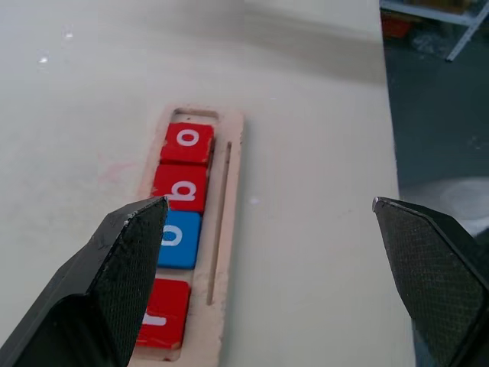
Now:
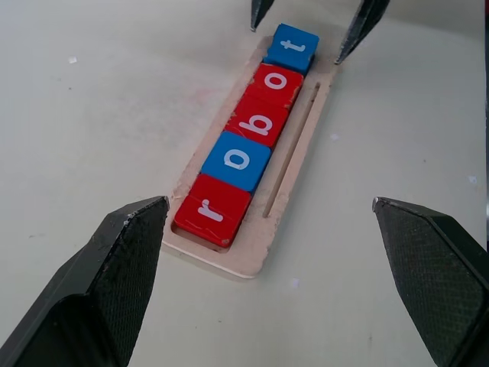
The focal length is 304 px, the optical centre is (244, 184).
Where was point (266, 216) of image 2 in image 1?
[210, 303]
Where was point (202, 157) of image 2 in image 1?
hidden
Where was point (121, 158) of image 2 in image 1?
[44, 262]
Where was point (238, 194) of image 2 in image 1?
[177, 287]
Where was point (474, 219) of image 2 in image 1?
hidden
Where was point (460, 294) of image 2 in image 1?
on the gripper
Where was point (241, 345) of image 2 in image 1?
out of view
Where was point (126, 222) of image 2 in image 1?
on the gripper
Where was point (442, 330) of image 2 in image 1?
on the gripper
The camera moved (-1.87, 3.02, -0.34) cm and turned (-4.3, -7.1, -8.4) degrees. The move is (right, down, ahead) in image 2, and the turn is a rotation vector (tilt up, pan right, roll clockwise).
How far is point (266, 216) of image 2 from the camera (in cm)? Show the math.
Same point in image 1: (210, 303)
Lens distortion: small
Without the rotation = (210, 303) rotated by (4.3, 7.1, 8.4) degrees = (233, 273)
Shift in y = 273 - 216 = 57 px
Pixels from centre = 273 - 184 = 89 px
Depth = (focal length · move down - pixels from centre · move ahead) / shift = (304 · 3.02 - 89 · (-0.34)) / 57 = (918.08 - (-30.26)) / 57 = 948.34 / 57 = 16.6 cm
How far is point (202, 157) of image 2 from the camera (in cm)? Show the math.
Same point in image 1: hidden, so can't triangulate
Depth by eye ≈ 17.7 cm
